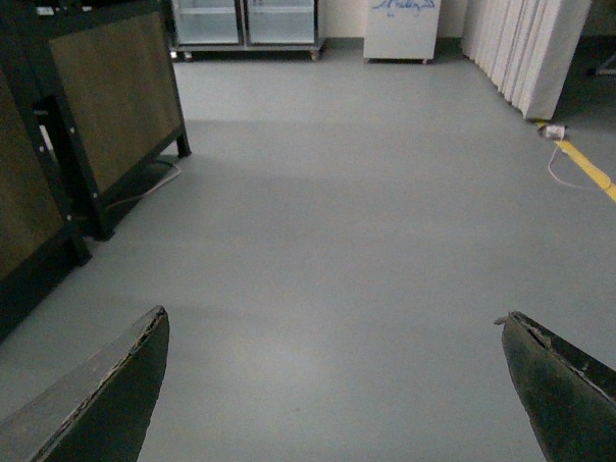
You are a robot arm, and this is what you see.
How far is the surface at (545, 369) away from the surface at (71, 452)? A rough figure will do.

roughly 9 centimeters

How far is the surface at (65, 87) away from the surface at (124, 420)? A rough figure will do.

roughly 118 centimeters

How far is the surface at (143, 405) away from the surface at (535, 402)? A rough figure will do.

roughly 8 centimeters

